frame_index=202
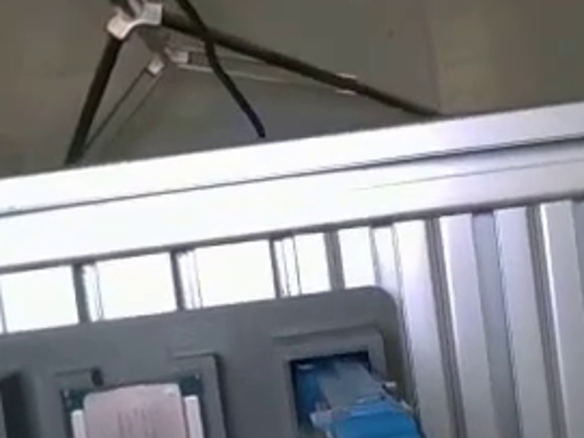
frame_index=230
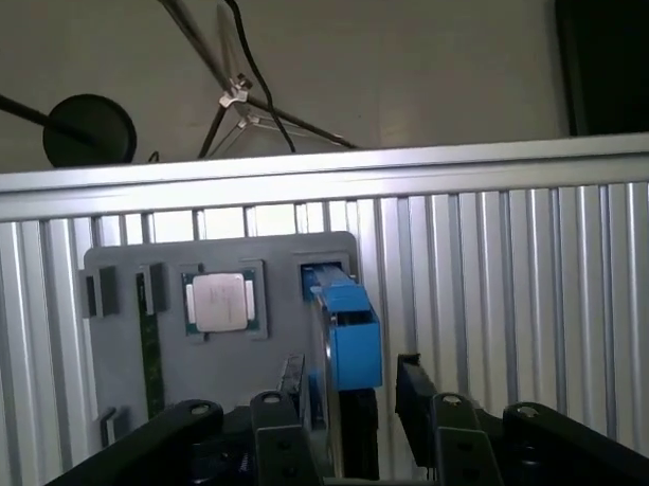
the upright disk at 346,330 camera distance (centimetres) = 17
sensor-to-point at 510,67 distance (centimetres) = 120
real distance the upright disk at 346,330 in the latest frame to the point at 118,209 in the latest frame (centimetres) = 23
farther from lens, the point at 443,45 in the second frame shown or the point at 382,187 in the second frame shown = point at 443,45 in the second frame shown
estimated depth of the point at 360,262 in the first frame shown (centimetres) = 34
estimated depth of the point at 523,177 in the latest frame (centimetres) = 34
